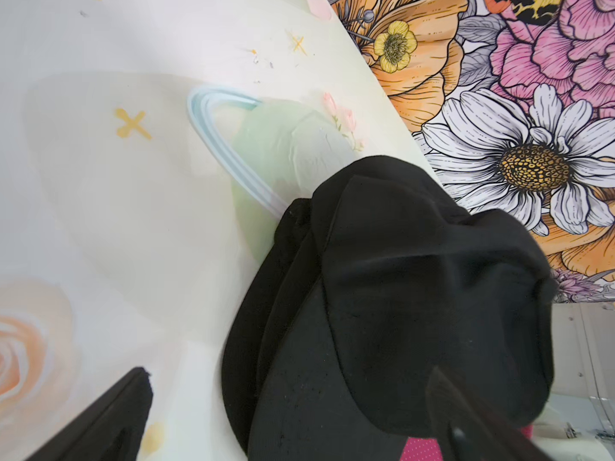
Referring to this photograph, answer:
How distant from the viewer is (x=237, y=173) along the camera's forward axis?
0.23m

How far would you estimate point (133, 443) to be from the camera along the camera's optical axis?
0.08 m

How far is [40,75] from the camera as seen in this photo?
146mm

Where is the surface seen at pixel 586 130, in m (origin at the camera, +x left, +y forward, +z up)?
(-0.385, 0.415, 0.130)

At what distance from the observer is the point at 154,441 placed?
0.15 meters

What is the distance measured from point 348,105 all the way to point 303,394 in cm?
31.4

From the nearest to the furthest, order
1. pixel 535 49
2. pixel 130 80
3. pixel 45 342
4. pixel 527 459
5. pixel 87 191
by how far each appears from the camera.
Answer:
1. pixel 527 459
2. pixel 45 342
3. pixel 87 191
4. pixel 130 80
5. pixel 535 49

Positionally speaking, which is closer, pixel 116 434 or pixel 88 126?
pixel 116 434

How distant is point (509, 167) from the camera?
0.49 m

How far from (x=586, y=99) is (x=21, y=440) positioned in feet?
1.98

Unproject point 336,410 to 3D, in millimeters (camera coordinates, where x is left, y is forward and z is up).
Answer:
(-17, 183, -104)

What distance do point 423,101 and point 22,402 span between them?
52.4 centimetres

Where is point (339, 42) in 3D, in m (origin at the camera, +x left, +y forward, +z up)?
(-0.043, 0.385, 0.239)

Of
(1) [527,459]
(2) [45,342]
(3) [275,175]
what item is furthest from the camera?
(3) [275,175]

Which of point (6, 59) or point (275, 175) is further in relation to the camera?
point (275, 175)

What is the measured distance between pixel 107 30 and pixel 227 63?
90 millimetres

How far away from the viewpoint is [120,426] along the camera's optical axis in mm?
74

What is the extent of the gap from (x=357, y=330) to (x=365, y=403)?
0.141 feet

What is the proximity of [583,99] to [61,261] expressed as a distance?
0.57m

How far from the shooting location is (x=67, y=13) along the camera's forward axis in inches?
6.33

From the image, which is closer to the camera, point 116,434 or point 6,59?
point 116,434

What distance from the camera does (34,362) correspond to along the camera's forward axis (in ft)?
0.41

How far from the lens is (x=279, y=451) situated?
173 millimetres
